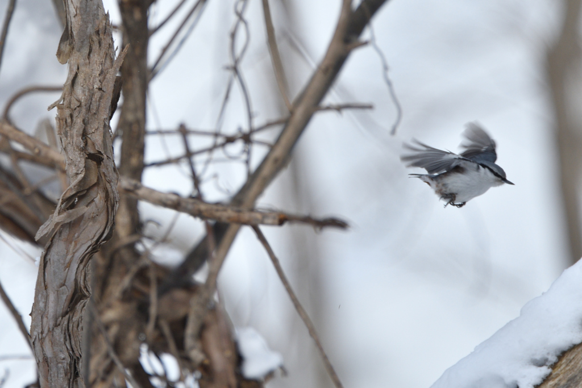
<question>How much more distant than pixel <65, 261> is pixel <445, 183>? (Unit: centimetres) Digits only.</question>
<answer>20.0</answer>
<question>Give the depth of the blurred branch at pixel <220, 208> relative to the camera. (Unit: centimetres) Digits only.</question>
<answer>77.8</answer>
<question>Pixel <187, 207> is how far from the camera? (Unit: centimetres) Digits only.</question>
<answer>78.1</answer>
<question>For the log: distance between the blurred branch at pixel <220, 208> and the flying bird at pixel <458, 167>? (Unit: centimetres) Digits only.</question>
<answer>29.1</answer>
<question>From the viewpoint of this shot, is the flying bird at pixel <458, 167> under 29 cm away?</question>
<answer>no</answer>
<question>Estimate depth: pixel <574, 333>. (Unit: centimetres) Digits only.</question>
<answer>59.1</answer>
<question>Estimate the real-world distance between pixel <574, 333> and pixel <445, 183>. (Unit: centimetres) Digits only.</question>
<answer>21.9</answer>
